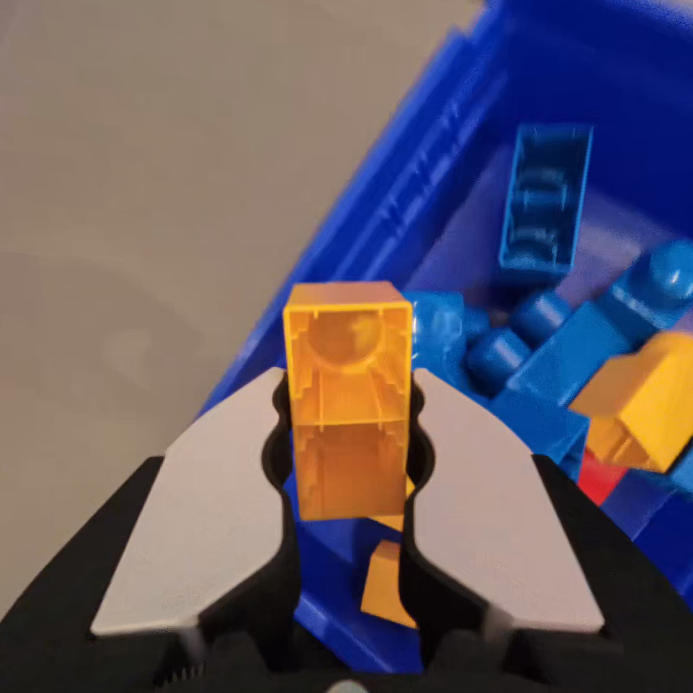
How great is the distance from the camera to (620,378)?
0.188m

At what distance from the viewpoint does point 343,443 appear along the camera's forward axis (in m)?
0.120

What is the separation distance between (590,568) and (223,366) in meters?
0.269

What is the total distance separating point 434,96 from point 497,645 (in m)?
0.197

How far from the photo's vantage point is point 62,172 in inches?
14.22

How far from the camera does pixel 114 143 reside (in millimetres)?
352

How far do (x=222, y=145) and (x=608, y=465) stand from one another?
310 millimetres

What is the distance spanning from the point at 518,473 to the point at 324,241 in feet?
0.424

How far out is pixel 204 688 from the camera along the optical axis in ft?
0.156

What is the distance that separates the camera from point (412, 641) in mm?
225

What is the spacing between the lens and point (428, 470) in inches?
3.49

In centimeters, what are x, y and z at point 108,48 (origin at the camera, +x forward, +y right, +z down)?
(36.4, -17.5, -21.6)

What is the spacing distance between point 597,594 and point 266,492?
57 millimetres

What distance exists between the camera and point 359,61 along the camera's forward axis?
310 mm

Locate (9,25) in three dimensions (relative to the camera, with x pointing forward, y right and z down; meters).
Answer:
(0.393, -0.266, -0.249)

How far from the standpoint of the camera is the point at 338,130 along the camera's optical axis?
1.007 ft

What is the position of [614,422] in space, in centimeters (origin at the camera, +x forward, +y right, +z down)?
(17.5, 10.9, 3.2)
